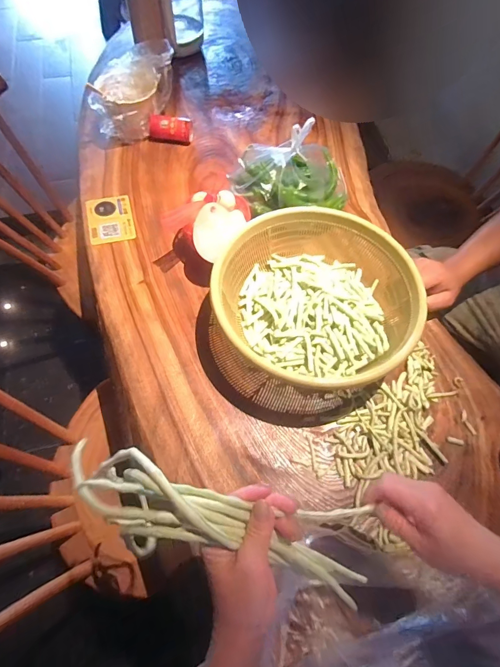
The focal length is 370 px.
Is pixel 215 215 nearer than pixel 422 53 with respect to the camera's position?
Yes

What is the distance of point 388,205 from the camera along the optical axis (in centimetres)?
122.1

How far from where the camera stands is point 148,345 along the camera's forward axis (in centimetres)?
63.6

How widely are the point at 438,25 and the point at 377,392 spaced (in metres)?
1.601

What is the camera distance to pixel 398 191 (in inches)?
47.73

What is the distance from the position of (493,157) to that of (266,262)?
0.964 metres

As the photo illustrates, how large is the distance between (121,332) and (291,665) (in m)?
0.524

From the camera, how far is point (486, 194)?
1197mm

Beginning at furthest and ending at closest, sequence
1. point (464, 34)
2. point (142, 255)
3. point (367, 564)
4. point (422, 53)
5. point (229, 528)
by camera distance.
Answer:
point (422, 53)
point (464, 34)
point (142, 255)
point (367, 564)
point (229, 528)

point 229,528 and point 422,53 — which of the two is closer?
point 229,528

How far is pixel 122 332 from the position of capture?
64.3cm

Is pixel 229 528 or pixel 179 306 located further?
pixel 179 306

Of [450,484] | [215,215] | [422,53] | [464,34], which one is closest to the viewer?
[450,484]

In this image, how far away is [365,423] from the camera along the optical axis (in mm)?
582

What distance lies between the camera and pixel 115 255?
72.4 cm

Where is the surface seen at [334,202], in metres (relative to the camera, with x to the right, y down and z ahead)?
(0.171, -0.266, 0.757)

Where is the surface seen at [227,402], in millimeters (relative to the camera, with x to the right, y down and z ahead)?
(-36, 111, 599)

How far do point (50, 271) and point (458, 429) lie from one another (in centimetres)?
96.7

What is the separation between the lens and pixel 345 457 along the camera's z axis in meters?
0.561

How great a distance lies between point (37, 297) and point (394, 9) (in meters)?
1.897

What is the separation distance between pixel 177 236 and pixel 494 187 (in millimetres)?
1033

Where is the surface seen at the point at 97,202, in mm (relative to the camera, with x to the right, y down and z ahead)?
(-322, -277, 782)

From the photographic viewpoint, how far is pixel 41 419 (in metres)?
0.707
